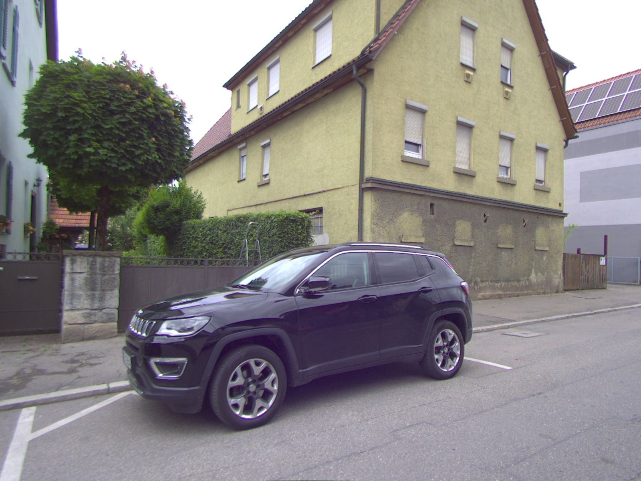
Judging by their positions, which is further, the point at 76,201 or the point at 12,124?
the point at 76,201

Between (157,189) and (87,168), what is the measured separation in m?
7.60

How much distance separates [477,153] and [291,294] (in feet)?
34.6

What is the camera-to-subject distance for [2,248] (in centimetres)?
782

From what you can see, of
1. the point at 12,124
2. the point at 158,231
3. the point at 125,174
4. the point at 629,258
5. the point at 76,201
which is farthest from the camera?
the point at 629,258

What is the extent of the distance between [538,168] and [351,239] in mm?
8657

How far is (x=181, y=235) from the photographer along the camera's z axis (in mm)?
14115

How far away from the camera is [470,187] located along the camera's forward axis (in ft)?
39.9

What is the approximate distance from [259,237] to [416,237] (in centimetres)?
429

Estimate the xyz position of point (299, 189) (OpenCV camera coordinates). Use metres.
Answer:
(-0.64, -1.53, 12.29)

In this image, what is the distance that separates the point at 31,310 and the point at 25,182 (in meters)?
5.87

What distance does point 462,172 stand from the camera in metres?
12.0

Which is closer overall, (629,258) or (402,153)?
(402,153)

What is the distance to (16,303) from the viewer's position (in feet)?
21.6

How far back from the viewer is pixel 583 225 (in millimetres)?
22041

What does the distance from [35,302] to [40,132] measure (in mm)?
2847

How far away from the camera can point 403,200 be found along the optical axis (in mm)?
10464

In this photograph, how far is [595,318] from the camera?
952 cm

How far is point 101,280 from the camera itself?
6.53m

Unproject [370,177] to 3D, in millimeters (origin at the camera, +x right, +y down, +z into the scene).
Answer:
(1243, -1501, 9805)

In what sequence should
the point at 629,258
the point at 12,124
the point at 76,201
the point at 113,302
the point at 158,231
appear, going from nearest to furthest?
the point at 113,302
the point at 12,124
the point at 76,201
the point at 158,231
the point at 629,258

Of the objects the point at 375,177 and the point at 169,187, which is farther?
the point at 169,187

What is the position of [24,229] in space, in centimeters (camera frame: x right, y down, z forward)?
(-789, -28, 1030)
